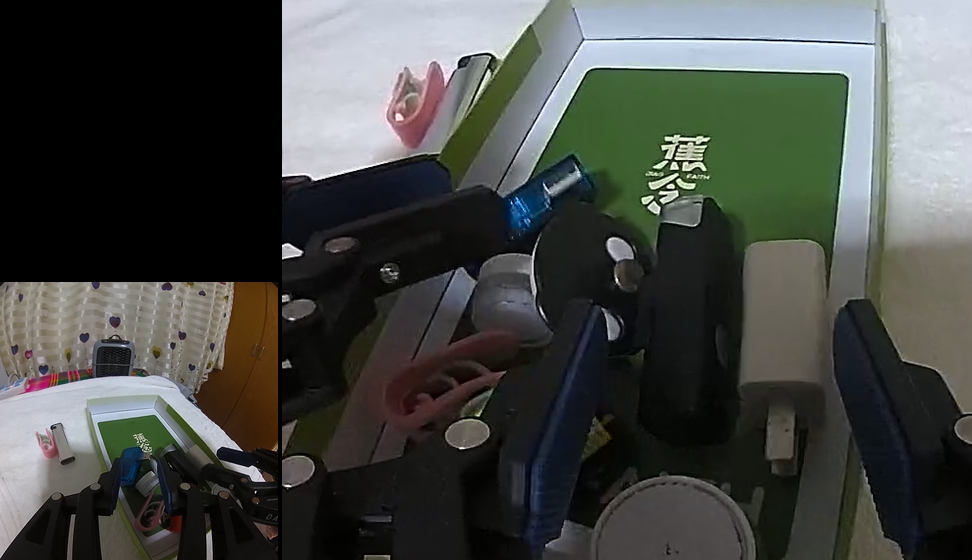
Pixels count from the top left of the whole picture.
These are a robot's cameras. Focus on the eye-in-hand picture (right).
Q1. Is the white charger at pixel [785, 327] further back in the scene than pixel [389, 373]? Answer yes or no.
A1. no

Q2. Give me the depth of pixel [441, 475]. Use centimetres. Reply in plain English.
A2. Relative to the camera, pixel [441, 475] sits at a depth of 7.9 cm.

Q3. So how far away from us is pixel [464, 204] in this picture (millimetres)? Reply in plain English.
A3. In this image, the depth of pixel [464, 204] is roughly 147 mm.

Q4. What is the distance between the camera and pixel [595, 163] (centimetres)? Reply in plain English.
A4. Relative to the camera, pixel [595, 163] sits at a depth of 23.0 cm.

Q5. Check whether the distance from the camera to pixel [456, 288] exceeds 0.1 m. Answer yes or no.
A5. yes

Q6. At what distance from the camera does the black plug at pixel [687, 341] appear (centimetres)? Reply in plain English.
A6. The black plug at pixel [687, 341] is at a depth of 14.7 cm.

